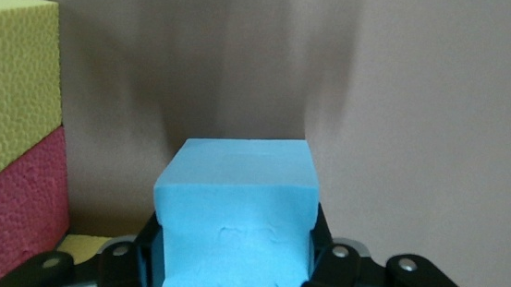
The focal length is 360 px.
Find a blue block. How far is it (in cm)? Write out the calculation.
Position in the image: (237, 200)
Edge pixels: (163, 226), (313, 226)
Span in the image = 313 − 163 = 150 px
Physical span ≈ 5.5 cm
Distance from the camera = focal length × physical span ÷ span in the image = 360 × 5.5 ÷ 150 = 13.2 cm
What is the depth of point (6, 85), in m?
0.13
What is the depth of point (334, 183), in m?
0.19
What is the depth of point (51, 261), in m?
0.11
